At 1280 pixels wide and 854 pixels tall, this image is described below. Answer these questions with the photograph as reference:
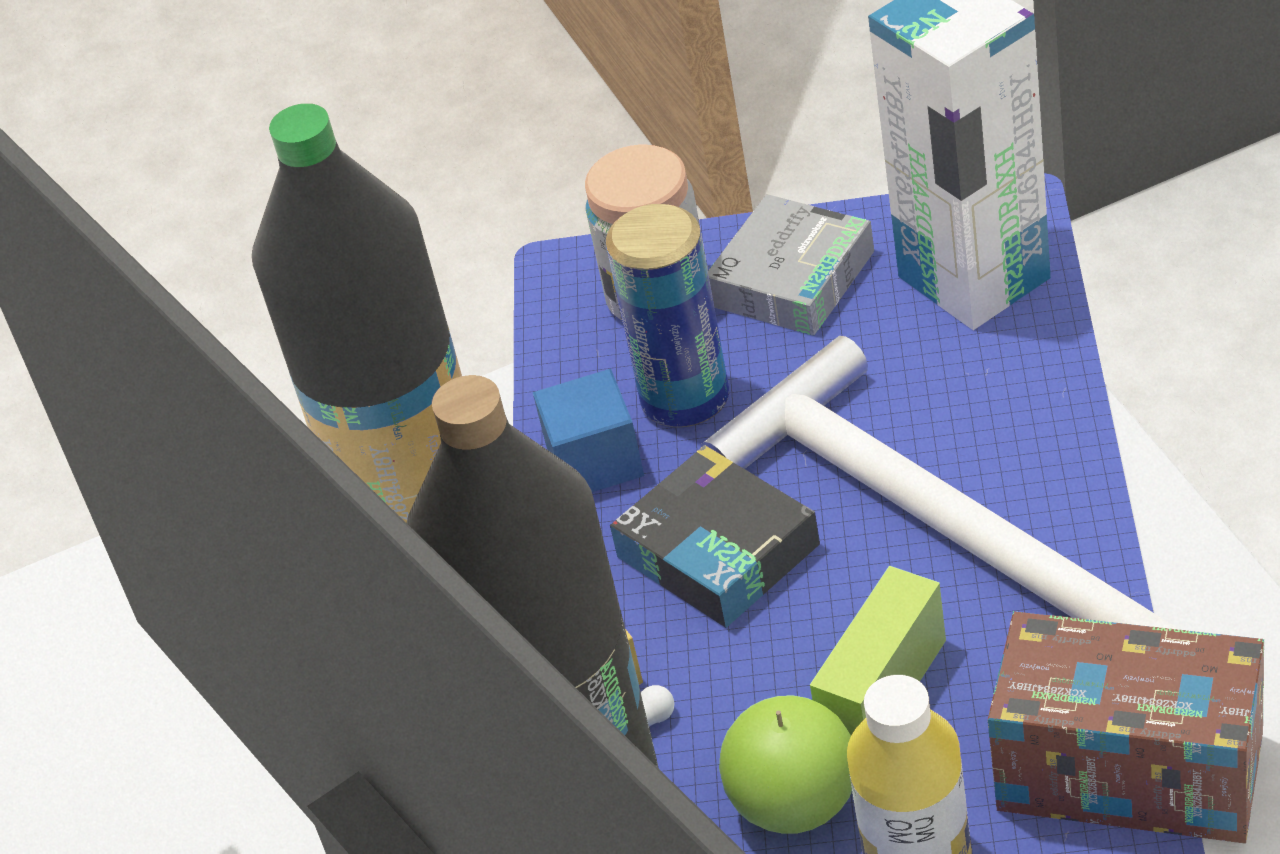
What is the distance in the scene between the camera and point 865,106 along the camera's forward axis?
127.77 inches

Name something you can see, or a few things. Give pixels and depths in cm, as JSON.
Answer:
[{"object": "block", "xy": [882, 643], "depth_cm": 140.5}, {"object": "box", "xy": [963, 150], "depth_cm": 152.7}]

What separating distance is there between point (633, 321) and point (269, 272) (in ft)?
0.80

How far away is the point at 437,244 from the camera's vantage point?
318.9 centimetres

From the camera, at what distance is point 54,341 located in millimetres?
1150

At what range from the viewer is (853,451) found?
153.5cm

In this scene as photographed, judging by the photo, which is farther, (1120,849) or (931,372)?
(931,372)

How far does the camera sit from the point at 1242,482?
2744 millimetres

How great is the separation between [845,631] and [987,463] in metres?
0.18

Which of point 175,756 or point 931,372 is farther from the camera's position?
point 931,372

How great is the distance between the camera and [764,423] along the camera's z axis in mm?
1561

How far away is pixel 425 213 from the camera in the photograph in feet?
10.60

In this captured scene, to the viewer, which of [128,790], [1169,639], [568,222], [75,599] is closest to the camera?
[1169,639]

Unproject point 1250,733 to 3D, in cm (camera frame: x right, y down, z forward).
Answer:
(29.0, 14.5, 130.3)

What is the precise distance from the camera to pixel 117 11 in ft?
11.87

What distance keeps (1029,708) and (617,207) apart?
1.409 ft

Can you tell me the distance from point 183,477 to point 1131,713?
49.1 cm

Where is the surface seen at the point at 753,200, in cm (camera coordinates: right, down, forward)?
(13.1, -26.1, 315.8)
